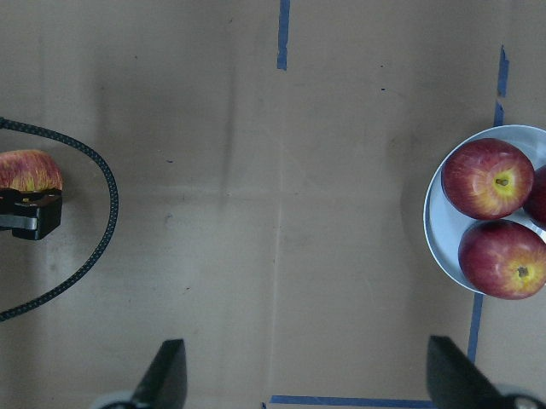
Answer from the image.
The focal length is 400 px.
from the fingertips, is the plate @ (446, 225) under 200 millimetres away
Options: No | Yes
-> No
